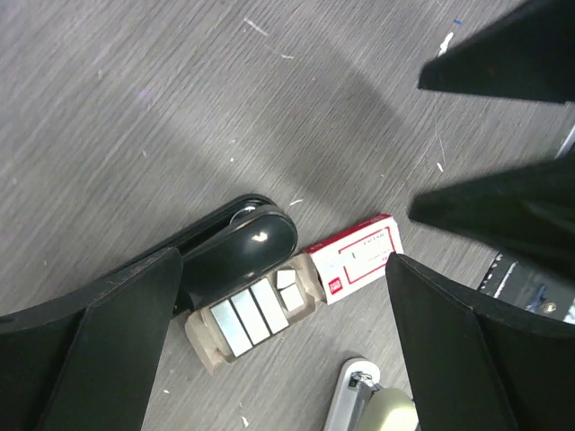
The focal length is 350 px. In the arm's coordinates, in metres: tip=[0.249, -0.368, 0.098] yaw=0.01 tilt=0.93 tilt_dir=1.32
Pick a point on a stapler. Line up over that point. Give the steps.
Stapler: at (238, 243)
Where the gripper would land: (270, 252)
Gap right in the image ≈ -0.015 m
Gap up in the image ≈ 0.004 m
Image right, in the arm's axes = (cos(yaw), sin(yaw)) = (cos(0.01), sin(0.01)) = (1.000, 0.010)
Image up, in the arm's axes = (-sin(yaw), cos(yaw)) = (-0.010, 1.000)
Move = gap right * image right + gap up * image up = -0.015 * (1.000, 0.010) + 0.004 * (-0.010, 1.000) = (-0.015, 0.004) m
New position = tip + move = (0.249, -0.368) + (-0.015, 0.004) = (0.234, -0.364) m
Distance to move = sqrt((-0.015)^2 + 0.004^2) = 0.016 m
Lined up already (within 0.02 m)? 0.016 < 0.02, so yes
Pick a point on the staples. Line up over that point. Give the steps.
Staples: at (247, 321)
Where the gripper would land: (270, 252)
Gap right in the image ≈ 0.004 m
Gap up in the image ≈ -0.049 m
Image right, in the arm's axes = (cos(yaw), sin(yaw)) = (cos(0.01), sin(0.01)) = (1.000, 0.010)
Image up, in the arm's axes = (-sin(yaw), cos(yaw)) = (-0.010, 1.000)
Move = gap right * image right + gap up * image up = 0.004 * (1.000, 0.010) + (-0.049) * (-0.010, 1.000) = (0.004, -0.049) m
New position = tip + move = (0.249, -0.368) + (0.004, -0.049) = (0.253, -0.417) m
Distance to move = sqrt(0.004^2 + (-0.049)^2) = 0.049 m
Lined up already (within 0.02 m)? 0.049 >= 0.02, so no
